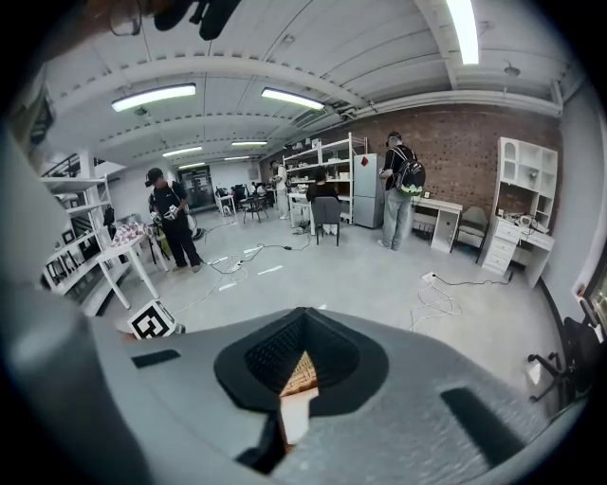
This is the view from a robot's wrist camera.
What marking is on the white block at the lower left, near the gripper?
A black and white square marker pattern
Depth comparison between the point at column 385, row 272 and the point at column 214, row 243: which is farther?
Looks like the point at column 214, row 243.
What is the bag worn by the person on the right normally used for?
It is used for carrying belongings on your back.
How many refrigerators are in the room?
One
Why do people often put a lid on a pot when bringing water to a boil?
The lid keeps heat in, so the water boils faster.
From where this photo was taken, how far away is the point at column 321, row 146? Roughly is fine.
Its depth is about 11 feet.
